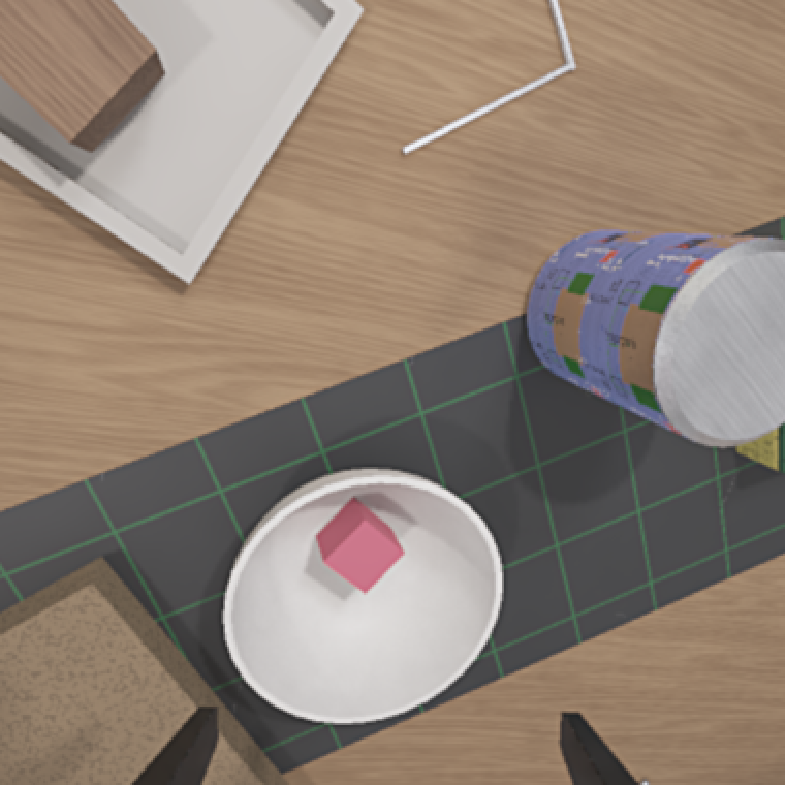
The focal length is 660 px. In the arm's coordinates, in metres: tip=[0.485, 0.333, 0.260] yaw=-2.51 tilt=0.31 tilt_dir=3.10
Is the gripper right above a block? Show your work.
Block: at (358, 546)
Where the gripper would land: (288, 421)
Offset right in the image ≈ 0.027 m
Offset up in the image ≈ -0.052 m
Image right, in the arm's axes = (cos(yaw), sin(yaw)) = (cos(-2.51), sin(-2.51)) = (-0.807, -0.590)
Image up, in the arm's axes = (-sin(yaw), cos(yaw)) = (0.590, -0.807)
Move = offset right · image right + offset up · image up = 0.027 · (-0.807, -0.590) + (-0.052) · (0.590, -0.807) = (-0.052, 0.026) m
Goal = tip + move = (0.485, 0.333) + (-0.052, 0.026) = (0.433, 0.359) m
Distance to move = √((-0.052)² + 0.026²) = 0.058 m
Lined up (within 0.02 m)? 0.058 ≥ 0.02, so no
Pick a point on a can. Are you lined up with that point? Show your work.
Can: at (686, 327)
Where the gripper would land: (288, 421)
Offset right in the image ≈ 0.124 m
Offset up in the image ≈ 0.058 m
Image right, in the arm's axes = (cos(yaw), sin(yaw)) = (cos(-2.51), sin(-2.51)) = (-0.807, -0.590)
Image up, in the arm's axes = (-sin(yaw), cos(yaw)) = (0.590, -0.807)
Move = offset right · image right + offset up · image up = 0.124 · (-0.807, -0.590) + 0.058 · (0.590, -0.807) = (-0.066, -0.120) m
Goal = tip + move = (0.485, 0.333) + (-0.066, -0.120) = (0.419, 0.213) m
Distance to move = √((-0.066)² + (-0.120)²) = 0.137 m
Lined up (within 0.02 m)? 0.137 ≥ 0.02, so no
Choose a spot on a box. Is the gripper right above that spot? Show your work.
Box: at (44, 763)
Where the gripper would land: (288, 421)
Offset right in the image ≈ -0.124 m
Offset up in the image ≈ -0.154 m
Image right, in the arm's axes = (cos(yaw), sin(yaw)) = (cos(-2.51), sin(-2.51)) = (-0.807, -0.590)
Image up, in the arm's axes = (-sin(yaw), cos(yaw)) = (0.590, -0.807)
Move = offset right · image right + offset up · image up = -0.124 · (-0.807, -0.590) + (-0.154) · (0.590, -0.807) = (0.009, 0.197) m
Goal = tip + move = (0.485, 0.333) + (0.009, 0.197) = (0.494, 0.530) m
Distance to move = √(0.009² + 0.197²) = 0.197 m
Lined up (within 0.02 m)? 0.197 ≥ 0.02, so no
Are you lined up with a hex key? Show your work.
Hex key: at (509, 96)
Where the gripper would land: (288, 421)
Offset right in the image ≈ 0.101 m
Offset up in the image ≈ 0.142 m
Image right, in the arm's axes = (cos(yaw), sin(yaw)) = (cos(-2.51), sin(-2.51)) = (-0.807, -0.590)
Image up, in the arm's axes = (-sin(yaw), cos(yaw)) = (0.590, -0.807)
Move = offset right · image right + offset up · image up = 0.101 · (-0.807, -0.590) + 0.142 · (0.590, -0.807) = (0.002, -0.174) m
Goal = tip + move = (0.485, 0.333) + (0.002, -0.174) = (0.487, 0.159) m
Distance to move = √(0.002² + (-0.174)²) = 0.174 m
Lined up (within 0.02 m)? 0.174 ≥ 0.02, so no
